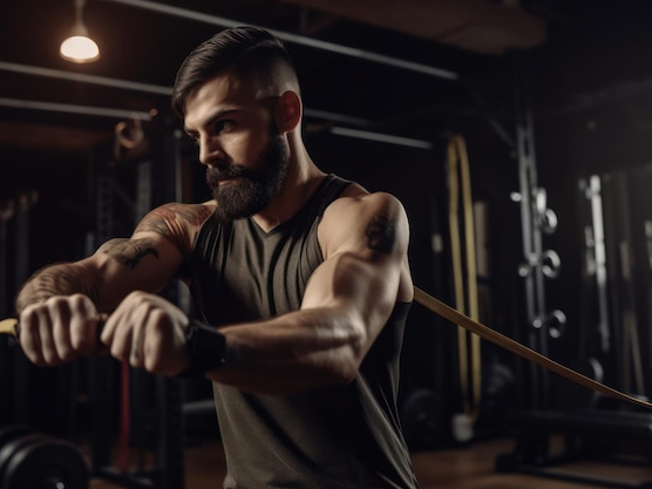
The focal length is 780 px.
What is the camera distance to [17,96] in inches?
243

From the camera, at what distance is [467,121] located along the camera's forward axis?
21.3 feet

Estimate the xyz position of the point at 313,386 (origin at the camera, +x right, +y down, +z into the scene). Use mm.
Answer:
(-16, 182, 1001)

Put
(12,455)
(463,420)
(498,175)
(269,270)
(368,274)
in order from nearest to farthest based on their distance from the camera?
1. (368,274)
2. (269,270)
3. (12,455)
4. (463,420)
5. (498,175)

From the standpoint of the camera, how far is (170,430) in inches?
167

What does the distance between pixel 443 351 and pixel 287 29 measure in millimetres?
2656

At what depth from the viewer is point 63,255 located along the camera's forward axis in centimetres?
720

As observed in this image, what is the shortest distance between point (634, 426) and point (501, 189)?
8.92 feet

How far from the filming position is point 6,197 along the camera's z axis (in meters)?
6.25

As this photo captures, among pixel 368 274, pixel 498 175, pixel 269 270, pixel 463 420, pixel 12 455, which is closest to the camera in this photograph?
pixel 368 274

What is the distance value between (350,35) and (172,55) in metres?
1.32

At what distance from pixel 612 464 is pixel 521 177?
6.47 ft

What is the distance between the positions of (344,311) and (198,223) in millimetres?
592

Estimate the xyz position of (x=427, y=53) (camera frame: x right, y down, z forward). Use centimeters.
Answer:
(77, -145, 594)

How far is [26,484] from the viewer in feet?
13.1

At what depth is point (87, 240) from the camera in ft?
18.8

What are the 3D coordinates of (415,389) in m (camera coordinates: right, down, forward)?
(0.68, 1.10, 5.89)

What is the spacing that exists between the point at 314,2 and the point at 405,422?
123 inches

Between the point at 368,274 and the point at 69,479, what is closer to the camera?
the point at 368,274

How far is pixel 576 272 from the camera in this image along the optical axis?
6.04 meters

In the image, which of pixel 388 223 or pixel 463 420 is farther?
pixel 463 420

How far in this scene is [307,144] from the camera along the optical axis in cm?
558

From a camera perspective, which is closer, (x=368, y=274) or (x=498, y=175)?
(x=368, y=274)
